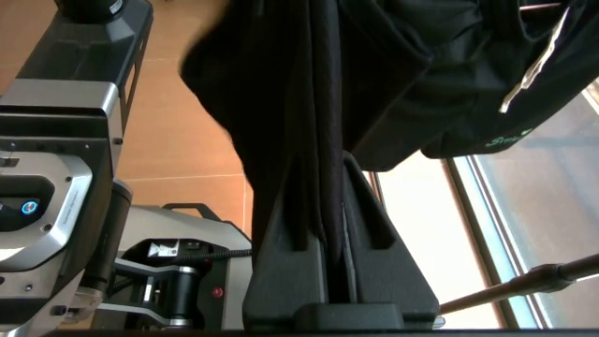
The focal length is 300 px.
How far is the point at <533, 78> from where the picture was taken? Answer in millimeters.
447 mm
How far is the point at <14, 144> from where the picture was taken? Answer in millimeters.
399 mm
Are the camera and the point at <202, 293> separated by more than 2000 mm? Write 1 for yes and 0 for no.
0
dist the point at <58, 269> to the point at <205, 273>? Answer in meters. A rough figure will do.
0.65 m
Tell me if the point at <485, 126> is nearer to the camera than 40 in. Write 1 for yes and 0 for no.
1
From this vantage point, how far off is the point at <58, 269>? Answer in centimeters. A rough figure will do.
33 cm
